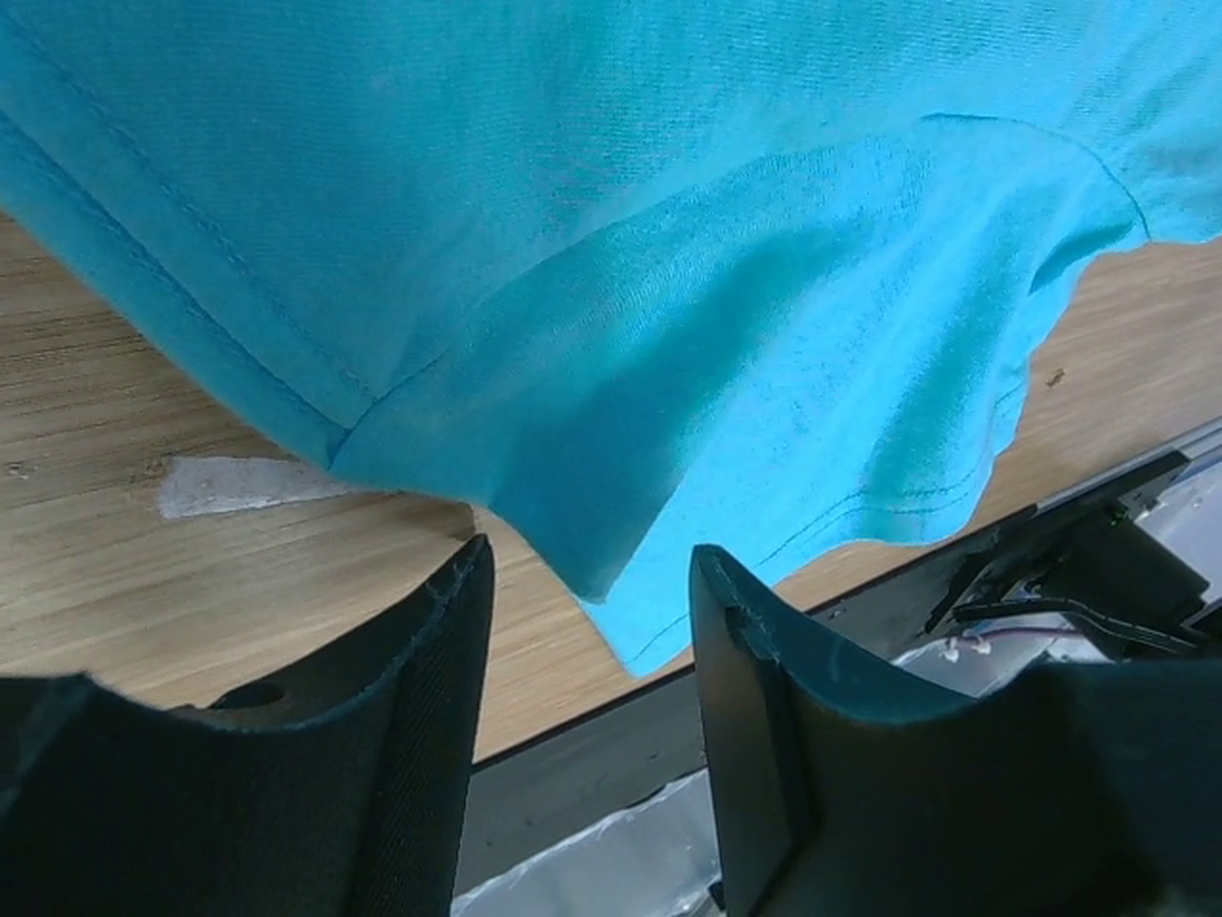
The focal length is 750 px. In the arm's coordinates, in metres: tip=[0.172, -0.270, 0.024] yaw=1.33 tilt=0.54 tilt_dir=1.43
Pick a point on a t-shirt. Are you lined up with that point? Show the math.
T-shirt: at (646, 277)
Going straight down, the gripper lands at: (596, 554)
Error right in the image ≈ 0.015 m
Error up in the image ≈ 0.053 m
Image right, in the arm's axes = (cos(yaw), sin(yaw)) = (cos(1.33), sin(1.33)) = (0.238, 0.971)
Image up, in the arm's axes = (-sin(yaw), cos(yaw)) = (-0.971, 0.238)
Move = error right × image right + error up × image up = 0.015 × (0.238, 0.971) + 0.053 × (-0.971, 0.238) = (-0.048, 0.027) m
New position = tip + move = (0.172, -0.270) + (-0.048, 0.027) = (0.124, -0.243) m
Distance to move = √((-0.048)² + 0.027²) = 0.055 m
Lined up (within 0.02 m)? 0.055 ≥ 0.02, so no
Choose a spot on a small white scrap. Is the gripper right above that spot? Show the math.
Small white scrap: at (201, 486)
Going straight down, the gripper lands at: (596, 554)
Error right in the image ≈ -0.057 m
Error up in the image ≈ 0.040 m
Image right, in the arm's axes = (cos(yaw), sin(yaw)) = (cos(1.33), sin(1.33)) = (0.238, 0.971)
Image up, in the arm's axes = (-sin(yaw), cos(yaw)) = (-0.971, 0.238)
Move = error right × image right + error up × image up = -0.057 × (0.238, 0.971) + 0.040 × (-0.971, 0.238) = (-0.052, -0.046) m
New position = tip + move = (0.172, -0.270) + (-0.052, -0.046) = (0.120, -0.316) m
Distance to move = √((-0.052)² + (-0.046)²) = 0.069 m
Lined up (within 0.02 m)? 0.069 ≥ 0.02, so no
